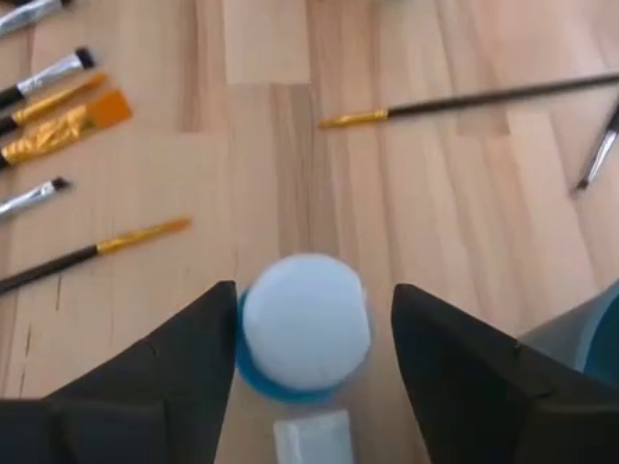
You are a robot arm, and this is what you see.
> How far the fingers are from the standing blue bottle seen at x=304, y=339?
roughly 1.6 cm
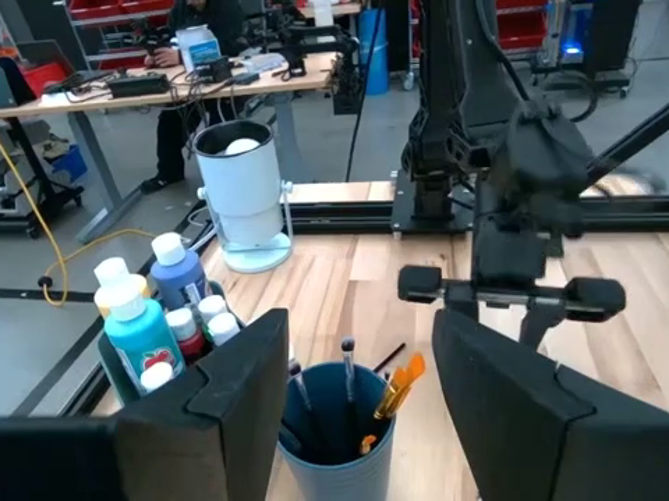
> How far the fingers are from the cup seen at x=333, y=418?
roughly 25.5 cm
